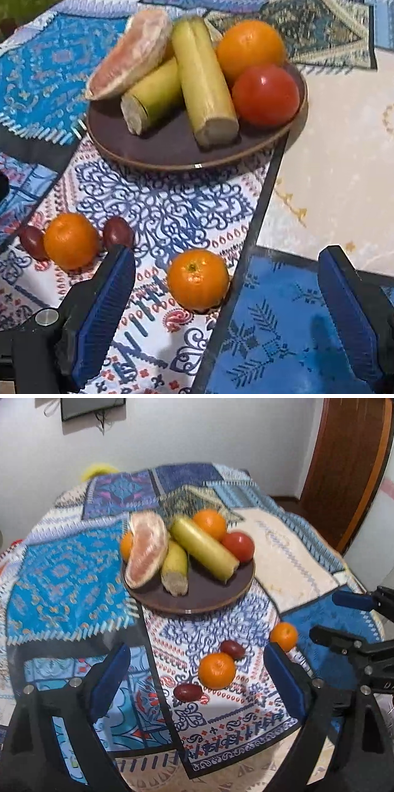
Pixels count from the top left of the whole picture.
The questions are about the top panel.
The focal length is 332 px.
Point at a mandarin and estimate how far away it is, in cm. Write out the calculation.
Position in the image: (198, 279)
Edges: (168, 266), (226, 294)
Size in pixels = √((226 - 168)² + (294 - 266)²) = 64 px
Physical size ≈ 3.5 cm
Depth = focal length · physical size / size in pixels = 332 · 3.5 / 64 = 18.2 cm
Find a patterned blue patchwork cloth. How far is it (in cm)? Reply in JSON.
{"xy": [368, 148], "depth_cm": 24.3}
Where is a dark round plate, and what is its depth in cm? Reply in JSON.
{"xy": [175, 153], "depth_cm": 24.8}
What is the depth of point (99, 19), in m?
0.456
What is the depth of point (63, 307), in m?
0.077
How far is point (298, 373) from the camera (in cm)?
15.2
